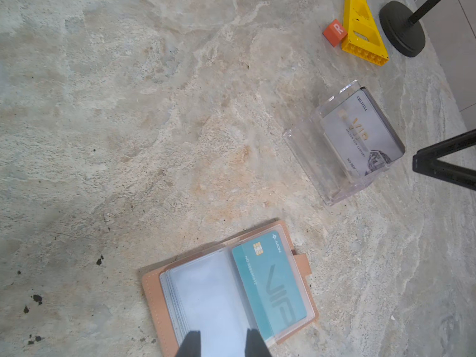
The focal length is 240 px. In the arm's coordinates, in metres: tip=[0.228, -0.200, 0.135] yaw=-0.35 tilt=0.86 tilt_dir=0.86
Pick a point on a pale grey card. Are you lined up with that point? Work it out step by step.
Pale grey card: pixel (359, 135)
Going straight down, the gripper lands at: (173, 312)
Error right in the image ≈ 0.202 m
Error up in the image ≈ 0.177 m
Image right, in the arm's axes = (cos(yaw), sin(yaw)) = (cos(-0.35), sin(-0.35)) = (0.939, -0.343)
Image up, in the arm's axes = (-sin(yaw), cos(yaw)) = (0.343, 0.939)
Move = error right × image right + error up × image up = 0.202 × (0.939, -0.343) + 0.177 × (0.343, 0.939) = (0.250, 0.097) m
New position = tip + move = (0.228, -0.200) + (0.250, 0.097) = (0.478, -0.103) m
Length of the move = √(0.250² + 0.097²) = 0.268 m
Lined up (within 0.02 m)? 0.268 ≥ 0.02, so no
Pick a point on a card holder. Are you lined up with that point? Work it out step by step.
Card holder: pixel (207, 310)
Going straight down, the gripper lands at: (173, 312)
Error right in the image ≈ 0.028 m
Error up in the image ≈ 0.001 m
Image right, in the arm's axes = (cos(yaw), sin(yaw)) = (cos(-0.35), sin(-0.35)) = (0.939, -0.343)
Image up, in the arm's axes = (-sin(yaw), cos(yaw)) = (0.343, 0.939)
Move = error right × image right + error up × image up = 0.028 × (0.939, -0.343) + 0.001 × (0.343, 0.939) = (0.027, -0.009) m
New position = tip + move = (0.228, -0.200) + (0.027, -0.009) = (0.255, -0.209) m
Length of the move = √(0.027² + (-0.009)²) = 0.028 m
Lined up (within 0.02 m)? 0.028 ≥ 0.02, so no
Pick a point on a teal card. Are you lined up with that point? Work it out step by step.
Teal card: pixel (271, 284)
Going straight down, the gripper lands at: (173, 312)
Error right in the image ≈ 0.092 m
Error up in the image ≈ 0.021 m
Image right, in the arm's axes = (cos(yaw), sin(yaw)) = (cos(-0.35), sin(-0.35)) = (0.939, -0.343)
Image up, in the arm's axes = (-sin(yaw), cos(yaw)) = (0.343, 0.939)
Move = error right × image right + error up × image up = 0.092 × (0.939, -0.343) + 0.021 × (0.343, 0.939) = (0.094, -0.012) m
New position = tip + move = (0.228, -0.200) + (0.094, -0.012) = (0.322, -0.212) m
Length of the move = √(0.094² + (-0.012)²) = 0.095 m
Lined up (within 0.02 m)? 0.095 ≥ 0.02, so no
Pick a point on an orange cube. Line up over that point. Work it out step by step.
Orange cube: pixel (335, 32)
Going straight down, the gripper lands at: (173, 312)
Error right in the image ≈ 0.227 m
Error up in the image ≈ 0.375 m
Image right, in the arm's axes = (cos(yaw), sin(yaw)) = (cos(-0.35), sin(-0.35)) = (0.939, -0.343)
Image up, in the arm's axes = (-sin(yaw), cos(yaw)) = (0.343, 0.939)
Move = error right × image right + error up × image up = 0.227 × (0.939, -0.343) + 0.375 × (0.343, 0.939) = (0.342, 0.274) m
New position = tip + move = (0.228, -0.200) + (0.342, 0.274) = (0.570, 0.074) m
Length of the move = √(0.342² + 0.274²) = 0.438 m
Lined up before moving (within 0.02 m)? 0.438 ≥ 0.02, so no
